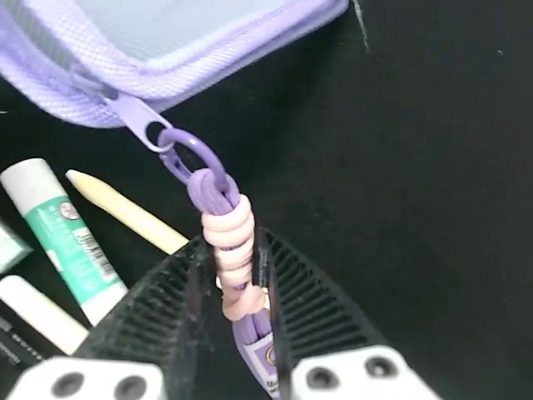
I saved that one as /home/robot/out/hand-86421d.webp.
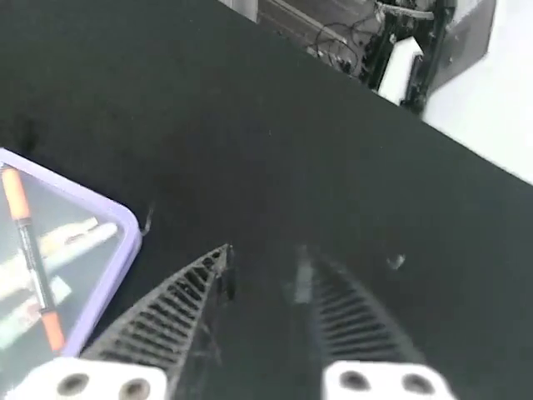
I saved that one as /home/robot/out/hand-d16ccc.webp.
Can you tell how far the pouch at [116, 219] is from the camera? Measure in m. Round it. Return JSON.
{"estimate_m": 0.31}

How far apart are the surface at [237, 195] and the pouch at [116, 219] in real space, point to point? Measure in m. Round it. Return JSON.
{"estimate_m": 0.11}

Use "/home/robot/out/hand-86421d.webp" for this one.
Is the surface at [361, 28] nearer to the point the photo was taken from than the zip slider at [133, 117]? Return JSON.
{"estimate": false}

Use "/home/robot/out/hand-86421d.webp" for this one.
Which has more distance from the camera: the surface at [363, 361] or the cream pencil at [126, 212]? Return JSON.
{"estimate": "cream pencil at [126, 212]"}

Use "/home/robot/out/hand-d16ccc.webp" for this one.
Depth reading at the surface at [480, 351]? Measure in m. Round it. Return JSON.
{"estimate_m": 0.39}

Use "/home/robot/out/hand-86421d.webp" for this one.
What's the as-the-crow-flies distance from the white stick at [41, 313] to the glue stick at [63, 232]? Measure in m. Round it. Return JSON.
{"estimate_m": 0.04}

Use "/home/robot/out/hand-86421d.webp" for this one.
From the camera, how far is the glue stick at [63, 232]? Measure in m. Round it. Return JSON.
{"estimate_m": 0.17}

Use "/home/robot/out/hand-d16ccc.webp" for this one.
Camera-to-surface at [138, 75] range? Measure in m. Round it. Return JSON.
{"estimate_m": 0.36}

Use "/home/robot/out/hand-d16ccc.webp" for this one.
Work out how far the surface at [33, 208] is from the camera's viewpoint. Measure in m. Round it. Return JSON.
{"estimate_m": 0.30}

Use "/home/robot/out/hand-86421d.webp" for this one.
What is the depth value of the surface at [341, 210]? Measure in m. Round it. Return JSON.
{"estimate_m": 0.22}

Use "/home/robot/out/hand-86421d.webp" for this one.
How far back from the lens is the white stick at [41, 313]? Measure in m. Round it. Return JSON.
{"estimate_m": 0.17}

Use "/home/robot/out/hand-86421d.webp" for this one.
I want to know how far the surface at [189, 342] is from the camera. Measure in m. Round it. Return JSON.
{"estimate_m": 0.10}

